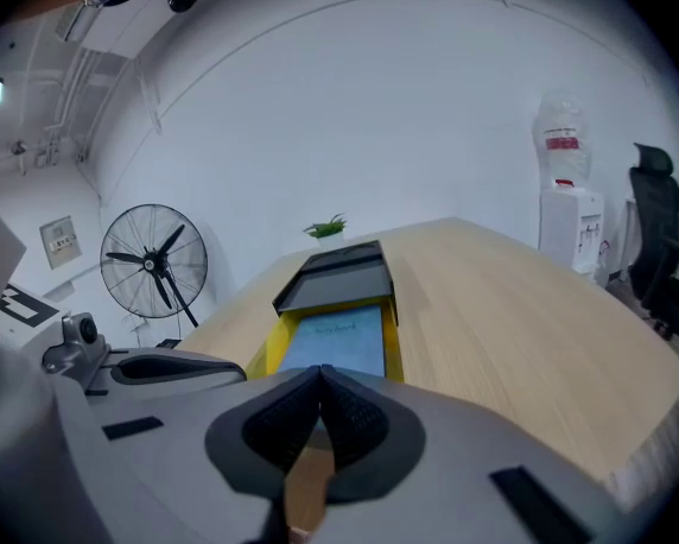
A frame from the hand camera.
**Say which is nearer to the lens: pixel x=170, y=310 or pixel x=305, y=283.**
pixel x=305, y=283

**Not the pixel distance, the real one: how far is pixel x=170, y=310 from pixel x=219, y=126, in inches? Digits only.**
49.1

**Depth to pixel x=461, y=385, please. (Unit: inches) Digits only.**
6.2

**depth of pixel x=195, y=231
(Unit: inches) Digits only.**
37.0

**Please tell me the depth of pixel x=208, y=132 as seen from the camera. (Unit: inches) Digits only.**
30.5

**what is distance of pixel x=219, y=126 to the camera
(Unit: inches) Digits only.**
29.9

